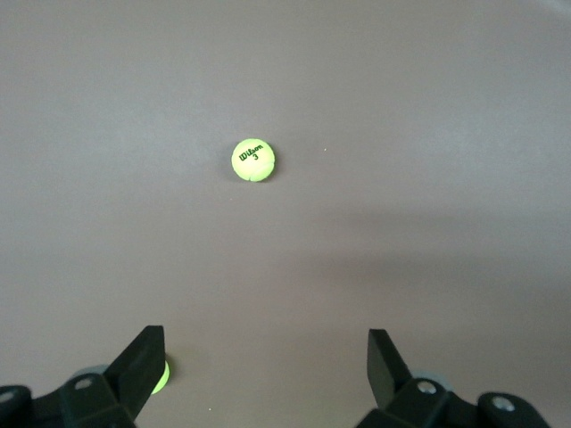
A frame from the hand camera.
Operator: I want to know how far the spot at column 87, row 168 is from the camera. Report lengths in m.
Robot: 0.595 m
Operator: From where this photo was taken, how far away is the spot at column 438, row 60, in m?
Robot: 0.578 m
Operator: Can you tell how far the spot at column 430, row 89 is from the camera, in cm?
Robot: 58.4 cm
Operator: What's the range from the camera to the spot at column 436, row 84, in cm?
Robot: 58.3 cm
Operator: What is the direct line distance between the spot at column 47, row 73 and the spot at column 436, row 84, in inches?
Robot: 25.8 in
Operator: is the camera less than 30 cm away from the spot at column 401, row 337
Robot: no
